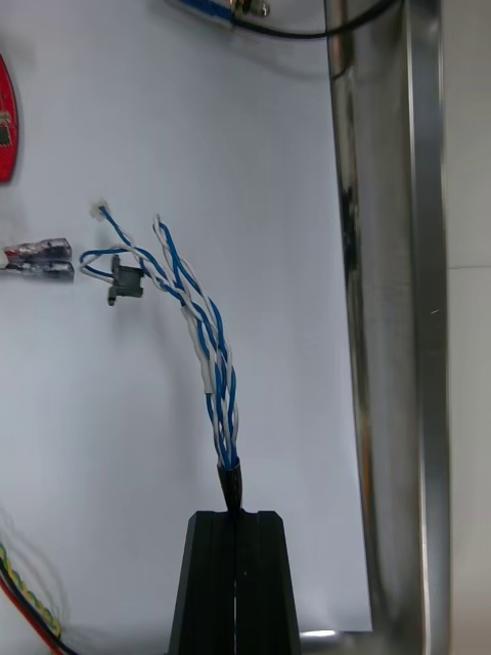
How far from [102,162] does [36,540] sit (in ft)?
0.506

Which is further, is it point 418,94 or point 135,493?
point 135,493

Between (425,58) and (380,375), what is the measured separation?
4.11 inches

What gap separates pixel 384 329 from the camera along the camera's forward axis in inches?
5.82

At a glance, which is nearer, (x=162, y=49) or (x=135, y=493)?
(x=162, y=49)

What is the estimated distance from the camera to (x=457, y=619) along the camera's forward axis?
0.192 metres

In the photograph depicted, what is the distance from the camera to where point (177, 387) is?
160mm

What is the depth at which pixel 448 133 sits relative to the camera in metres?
0.154

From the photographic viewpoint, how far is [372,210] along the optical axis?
5.59 inches

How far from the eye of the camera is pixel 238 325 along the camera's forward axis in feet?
0.518

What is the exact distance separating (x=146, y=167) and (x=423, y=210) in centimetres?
9.6

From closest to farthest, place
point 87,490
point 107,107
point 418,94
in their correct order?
point 418,94, point 107,107, point 87,490

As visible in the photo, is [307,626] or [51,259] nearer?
[51,259]

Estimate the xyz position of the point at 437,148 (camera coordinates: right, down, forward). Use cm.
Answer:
(6.2, -5.5, 12.3)

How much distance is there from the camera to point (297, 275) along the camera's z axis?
0.156 meters

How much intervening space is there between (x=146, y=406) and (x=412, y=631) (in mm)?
142

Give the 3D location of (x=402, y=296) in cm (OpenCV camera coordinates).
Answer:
(5.6, -1.0, 13.6)

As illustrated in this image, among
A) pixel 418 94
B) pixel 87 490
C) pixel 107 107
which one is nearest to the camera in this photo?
pixel 418 94

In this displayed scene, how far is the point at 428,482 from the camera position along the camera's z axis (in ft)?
0.469

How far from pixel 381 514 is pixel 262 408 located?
68 millimetres

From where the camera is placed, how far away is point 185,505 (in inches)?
6.68

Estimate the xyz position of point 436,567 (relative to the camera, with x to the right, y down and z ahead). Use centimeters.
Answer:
(7.5, 9.0, 15.0)

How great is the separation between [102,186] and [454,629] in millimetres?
254
